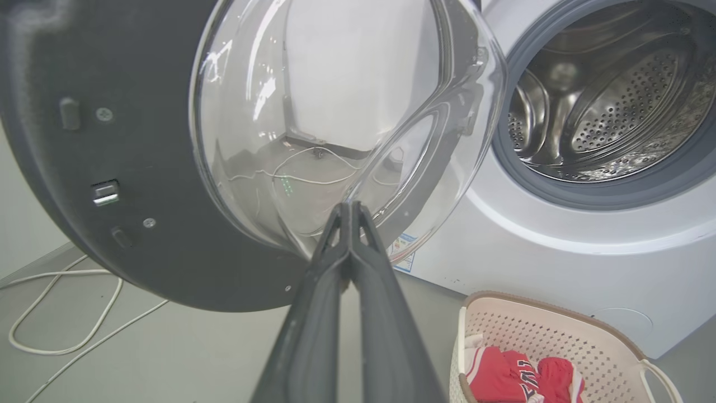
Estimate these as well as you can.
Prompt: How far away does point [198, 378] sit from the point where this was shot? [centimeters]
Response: 51.2 cm.

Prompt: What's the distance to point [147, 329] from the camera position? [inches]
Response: 23.0 in.

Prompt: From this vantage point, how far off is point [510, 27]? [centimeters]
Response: 39.0 cm.

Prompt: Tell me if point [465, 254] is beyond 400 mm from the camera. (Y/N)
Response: Y.

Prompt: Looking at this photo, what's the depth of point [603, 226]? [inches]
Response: 18.3 in.

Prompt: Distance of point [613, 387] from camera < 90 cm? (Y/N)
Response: Y.

